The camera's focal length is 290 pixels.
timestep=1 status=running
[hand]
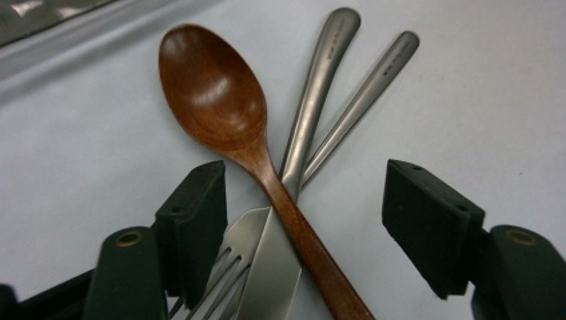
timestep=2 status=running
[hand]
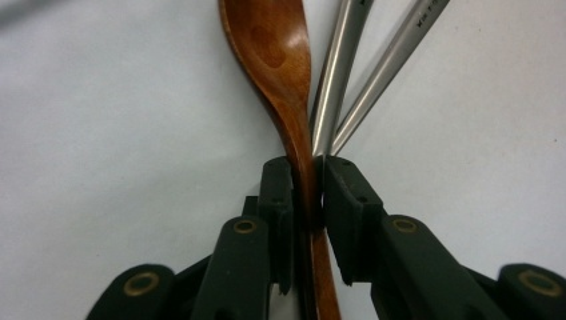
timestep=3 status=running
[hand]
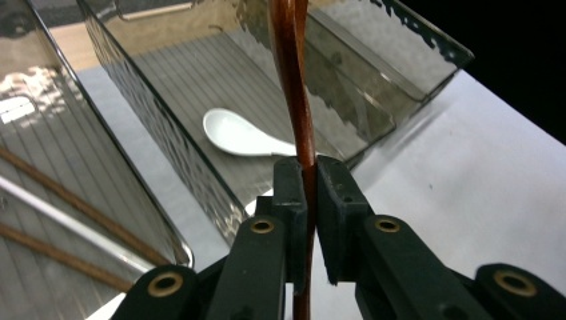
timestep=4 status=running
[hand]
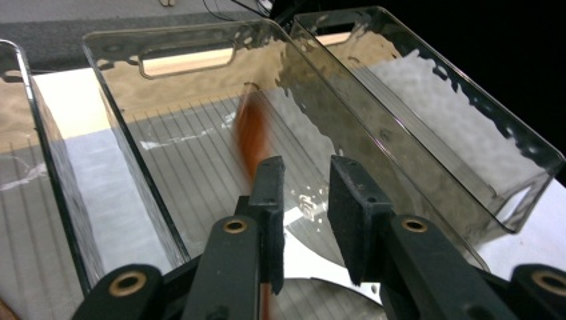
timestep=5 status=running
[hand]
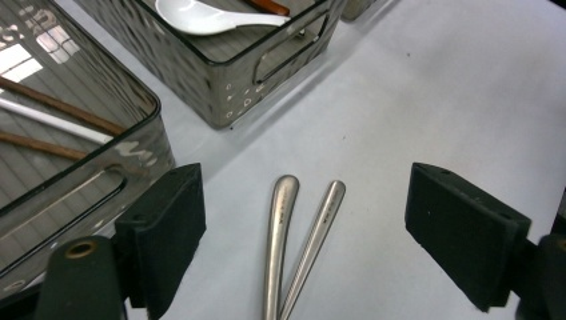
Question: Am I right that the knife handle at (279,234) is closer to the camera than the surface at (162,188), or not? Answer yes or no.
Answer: No.

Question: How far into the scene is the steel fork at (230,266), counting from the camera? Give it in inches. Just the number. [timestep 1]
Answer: 4.8

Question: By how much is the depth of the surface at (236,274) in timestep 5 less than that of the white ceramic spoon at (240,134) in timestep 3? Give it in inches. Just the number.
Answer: 3.0

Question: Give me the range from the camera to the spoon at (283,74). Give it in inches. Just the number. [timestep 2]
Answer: 3.8

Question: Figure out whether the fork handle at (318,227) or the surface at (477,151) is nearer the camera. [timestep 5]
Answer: fork handle at (318,227)

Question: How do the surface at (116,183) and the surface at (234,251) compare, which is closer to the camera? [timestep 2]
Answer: surface at (234,251)

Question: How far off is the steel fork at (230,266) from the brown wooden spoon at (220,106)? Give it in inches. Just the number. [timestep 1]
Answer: 2.8

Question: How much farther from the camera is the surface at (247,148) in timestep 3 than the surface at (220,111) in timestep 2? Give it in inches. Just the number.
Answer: 6.0

